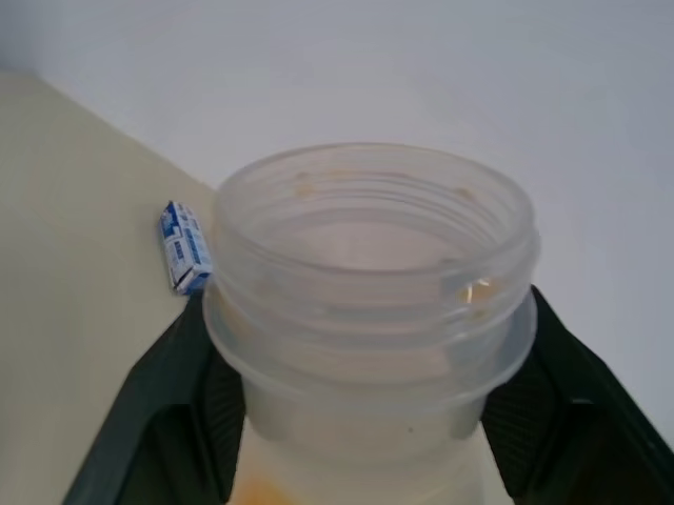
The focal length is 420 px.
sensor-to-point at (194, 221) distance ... 51.1 cm
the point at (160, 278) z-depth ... 44.1 cm
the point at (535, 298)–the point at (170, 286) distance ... 41.7 cm
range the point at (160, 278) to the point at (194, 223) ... 9.1 cm
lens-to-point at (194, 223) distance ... 50.5 cm
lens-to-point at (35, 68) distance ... 79.2 cm
